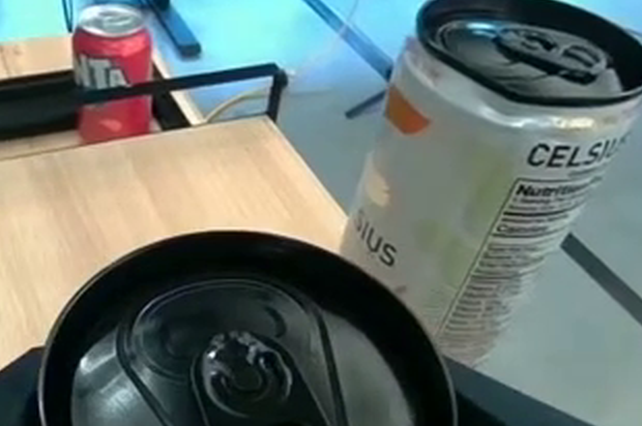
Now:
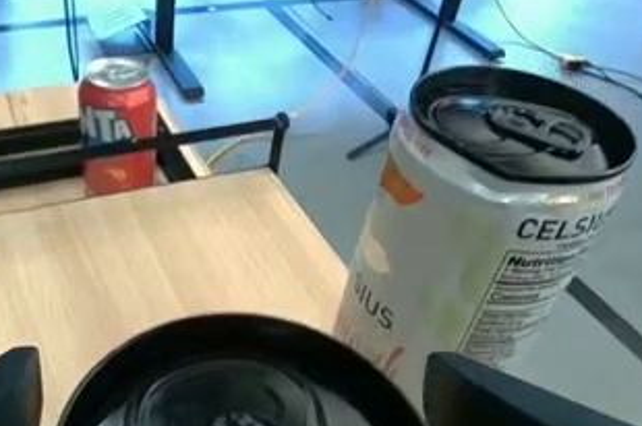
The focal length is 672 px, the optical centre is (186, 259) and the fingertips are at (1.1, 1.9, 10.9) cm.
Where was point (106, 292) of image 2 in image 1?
[101, 239]
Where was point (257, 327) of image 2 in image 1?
[256, 246]
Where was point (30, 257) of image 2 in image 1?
[23, 205]
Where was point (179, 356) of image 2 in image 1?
[173, 276]
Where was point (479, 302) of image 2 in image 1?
[485, 235]
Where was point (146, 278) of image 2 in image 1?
[141, 225]
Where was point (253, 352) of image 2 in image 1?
[252, 272]
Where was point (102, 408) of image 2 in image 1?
[91, 331]
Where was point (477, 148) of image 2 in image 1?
[486, 70]
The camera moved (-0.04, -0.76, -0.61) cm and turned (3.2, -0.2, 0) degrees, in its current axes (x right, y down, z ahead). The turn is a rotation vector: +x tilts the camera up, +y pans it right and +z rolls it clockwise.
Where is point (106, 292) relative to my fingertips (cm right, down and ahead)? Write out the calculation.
In image 1: (101, 239)
Lens distortion: small
With the camera's turn undone = (101, 239) rotated by (-3.2, 0.2, 0) degrees = (103, 277)
Shift in y = 277 - 292 = -15 px
Pixels from centre = 277 - 259 = 18 px
Depth = (focal length × move down - pixels from centre × move ahead) / shift = (672 × (-0.76) - 18 × (-0.61)) / (-15) = (-510.72 - (-10.98)) / (-15) = -499.74 / (-15) = 33.3 cm
Right of the camera = (x - centre x) × depth / focal length = (106 - 186) × 33.3 / 672 = -4.0 cm
Down from the camera = (y - centre y) × depth / focal length = (292 - 259) × 33.3 / 672 = 1.6 cm
From the fingertips = (right, down, depth) - fingertips = (-4.0, 1.6, 33.3) - (1.1, 1.9, 10.9) = (-5.1, -0.3, 22.4) cm
Between the fingers? no
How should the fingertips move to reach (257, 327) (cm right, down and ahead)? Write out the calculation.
In image 1: (256, 246)
Lens distortion: small
With the camera's turn undone = (256, 246) rotated by (-3.2, 0.2, 0) degrees = (258, 284)
Shift in y = 284 - 327 = -43 px
Pixels from centre = 284 - 259 = 25 px
Depth = (focal length × move down - pixels from centre × move ahead) / shift = (672 × (-0.76) - 25 × (-0.61)) / (-43) = (-510.72 - (-15.25)) / (-43) = -495.47 / (-43) = 11.5 cm
Right of the camera = (x - centre x) × depth / focal length = (257 - 186) × 11.5 / 672 = 1.2 cm
Down from the camera = (y - centre y) × depth / focal length = (327 - 259) × 11.5 / 672 = 1.2 cm
From the fingertips = (right, down, depth) - fingertips = (1.2, 1.2, 11.5) - (1.1, 1.9, 10.9) = (0.1, -0.7, 0.6) cm
Between the fingers? maybe
